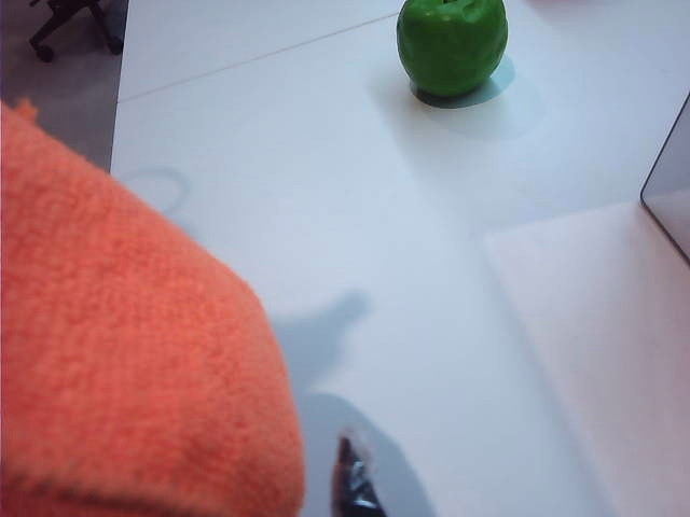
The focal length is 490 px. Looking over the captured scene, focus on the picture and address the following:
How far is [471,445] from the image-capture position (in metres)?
0.233

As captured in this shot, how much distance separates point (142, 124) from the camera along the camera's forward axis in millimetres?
451

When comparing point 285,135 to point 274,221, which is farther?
point 285,135

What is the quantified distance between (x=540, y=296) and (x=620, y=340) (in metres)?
0.044

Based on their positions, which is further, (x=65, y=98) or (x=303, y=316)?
(x=65, y=98)

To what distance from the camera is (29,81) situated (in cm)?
235.6

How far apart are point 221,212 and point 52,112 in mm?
2221

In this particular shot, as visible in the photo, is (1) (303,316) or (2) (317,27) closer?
(1) (303,316)

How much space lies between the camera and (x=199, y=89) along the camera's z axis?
467 mm

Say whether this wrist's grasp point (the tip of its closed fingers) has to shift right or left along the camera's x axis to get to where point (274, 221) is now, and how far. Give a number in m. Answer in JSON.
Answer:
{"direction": "left", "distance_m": 0.045}

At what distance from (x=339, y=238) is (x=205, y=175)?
13.7 cm

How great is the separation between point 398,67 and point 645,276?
265 mm

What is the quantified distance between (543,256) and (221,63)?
14.52 inches

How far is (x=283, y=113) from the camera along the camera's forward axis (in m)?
0.419

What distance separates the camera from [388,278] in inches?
11.73

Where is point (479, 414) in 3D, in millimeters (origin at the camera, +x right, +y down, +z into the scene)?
(63, 77, 240)

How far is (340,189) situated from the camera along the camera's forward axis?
1.155ft

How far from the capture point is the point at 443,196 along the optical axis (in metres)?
0.329

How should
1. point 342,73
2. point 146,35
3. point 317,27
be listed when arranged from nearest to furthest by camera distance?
point 342,73 → point 317,27 → point 146,35

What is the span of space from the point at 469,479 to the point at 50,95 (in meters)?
2.597

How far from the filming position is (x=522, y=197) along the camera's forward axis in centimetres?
31.5

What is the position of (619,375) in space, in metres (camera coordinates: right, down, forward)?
(0.130, 0.057, 0.238)

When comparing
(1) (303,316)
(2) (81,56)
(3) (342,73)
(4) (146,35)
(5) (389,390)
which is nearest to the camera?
(5) (389,390)

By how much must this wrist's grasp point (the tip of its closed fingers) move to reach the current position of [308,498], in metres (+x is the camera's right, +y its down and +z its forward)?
(-0.011, 0.077, 0.137)

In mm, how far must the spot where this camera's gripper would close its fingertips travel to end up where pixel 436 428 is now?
160

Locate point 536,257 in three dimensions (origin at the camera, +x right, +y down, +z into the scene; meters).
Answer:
(0.108, 0.001, 0.287)

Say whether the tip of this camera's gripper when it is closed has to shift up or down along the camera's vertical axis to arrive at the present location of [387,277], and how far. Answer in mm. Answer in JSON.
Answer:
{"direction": "up", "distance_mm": 25}
